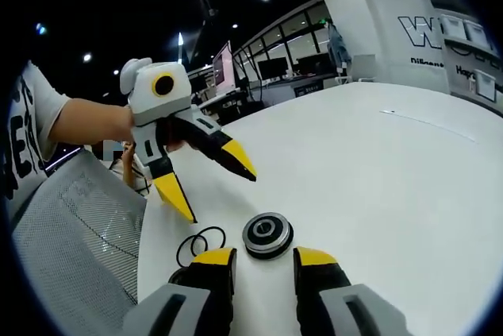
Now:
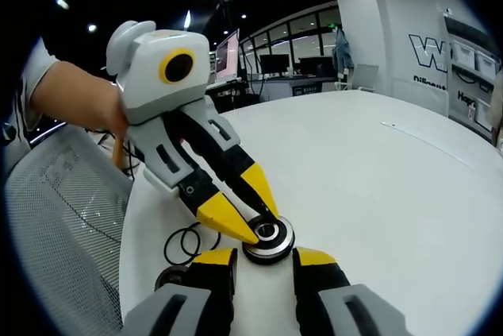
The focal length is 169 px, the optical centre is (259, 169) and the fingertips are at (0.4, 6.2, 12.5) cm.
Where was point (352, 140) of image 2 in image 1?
[350, 133]
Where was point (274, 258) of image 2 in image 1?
[272, 253]
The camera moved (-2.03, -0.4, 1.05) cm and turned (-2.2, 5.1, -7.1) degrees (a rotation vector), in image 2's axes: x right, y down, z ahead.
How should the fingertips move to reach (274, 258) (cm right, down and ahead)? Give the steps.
Match in image 1: (272, 253)
Lens distortion: small
With the camera's turn undone = (272, 253) rotated by (2.2, -5.1, 7.1) degrees = (247, 245)
Parallax in x = 247 - 274 = -27 px
Pixels from centre = 247 - 259 = -12 px
Depth = (focal length · move right - pixels from centre · move ahead) / parallax = (169 · (-2.03) - (-12) · 1.05) / (-27) = (-343.07 - (-12.6)) / (-27) = -330.47 / (-27) = 12.2 cm
Right of the camera ≈ 1.2 cm
Down from the camera ≈ 7.1 cm
From the fingertips = (right, down, depth) - fingertips = (1.2, 7.1, 12.2) - (0.4, 6.2, 12.5) = (0.8, 0.9, -0.3) cm
If I closed now, would that point be between the fingertips? yes
